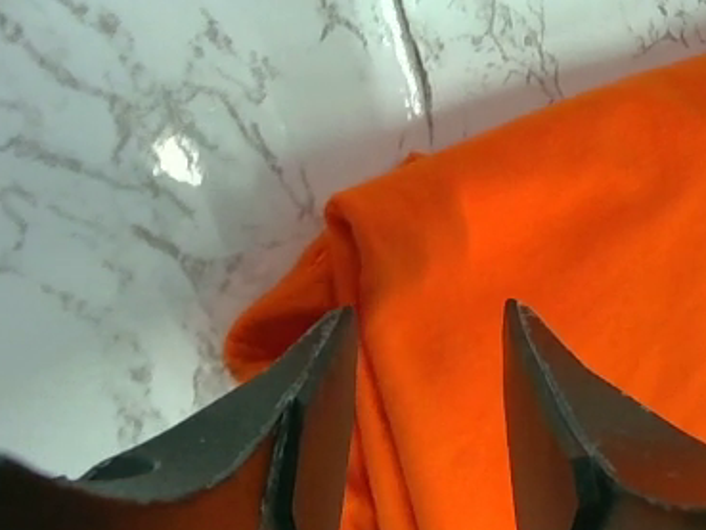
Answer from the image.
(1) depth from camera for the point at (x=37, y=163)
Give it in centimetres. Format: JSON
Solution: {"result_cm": 13.9}
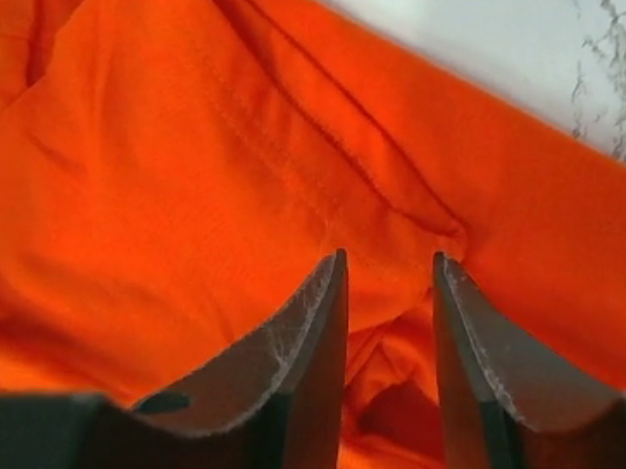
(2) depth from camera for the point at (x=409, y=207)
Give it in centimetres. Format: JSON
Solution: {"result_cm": 20.3}
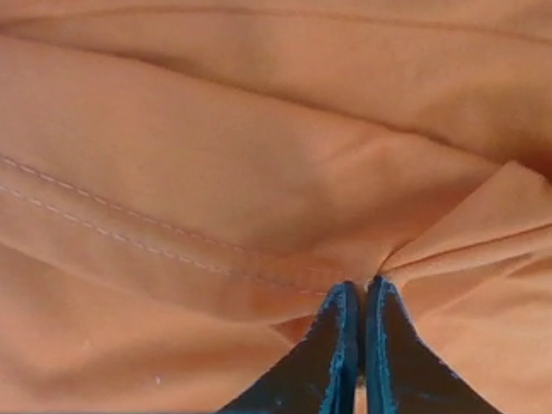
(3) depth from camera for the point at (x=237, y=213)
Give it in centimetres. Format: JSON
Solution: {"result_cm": 16.5}
